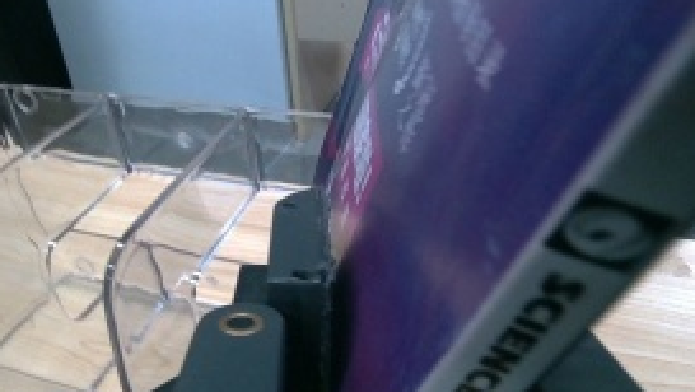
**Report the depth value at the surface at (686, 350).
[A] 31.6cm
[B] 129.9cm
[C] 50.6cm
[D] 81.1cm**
A

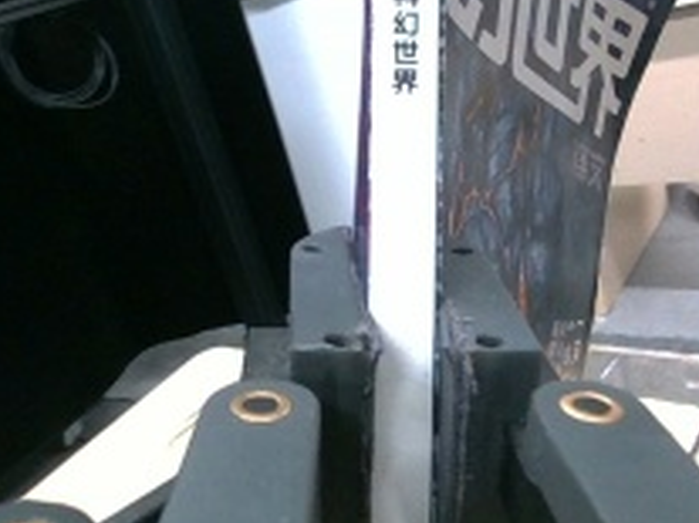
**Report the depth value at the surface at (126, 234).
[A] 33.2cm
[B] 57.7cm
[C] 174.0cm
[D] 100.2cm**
C

